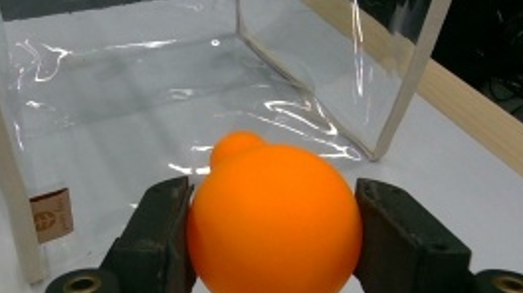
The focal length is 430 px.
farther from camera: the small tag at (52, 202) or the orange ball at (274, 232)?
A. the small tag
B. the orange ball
A
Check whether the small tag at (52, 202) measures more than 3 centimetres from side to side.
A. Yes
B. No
B
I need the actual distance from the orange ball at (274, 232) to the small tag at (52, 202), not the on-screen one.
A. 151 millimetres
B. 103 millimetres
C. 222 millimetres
A
